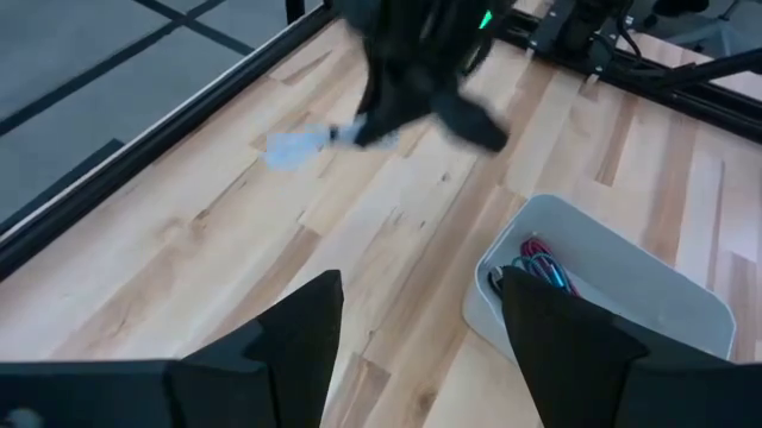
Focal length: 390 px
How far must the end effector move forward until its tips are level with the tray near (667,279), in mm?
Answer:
211
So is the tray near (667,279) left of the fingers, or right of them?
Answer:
right
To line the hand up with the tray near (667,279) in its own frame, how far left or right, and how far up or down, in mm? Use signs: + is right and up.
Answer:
245, -116
